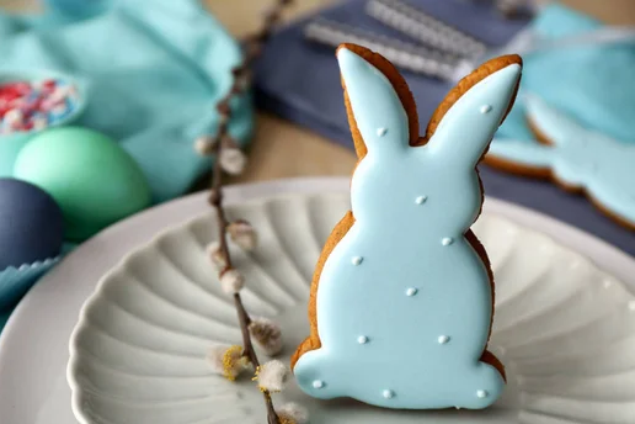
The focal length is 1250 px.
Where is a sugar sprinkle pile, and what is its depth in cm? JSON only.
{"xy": [16, 106], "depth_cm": 56.9}
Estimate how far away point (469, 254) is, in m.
0.40
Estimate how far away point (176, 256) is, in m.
0.49
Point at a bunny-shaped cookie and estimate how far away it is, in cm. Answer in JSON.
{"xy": [407, 249], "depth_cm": 40.1}
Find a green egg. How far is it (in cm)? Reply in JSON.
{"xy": [84, 178], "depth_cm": 52.0}
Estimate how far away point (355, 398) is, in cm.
42.5
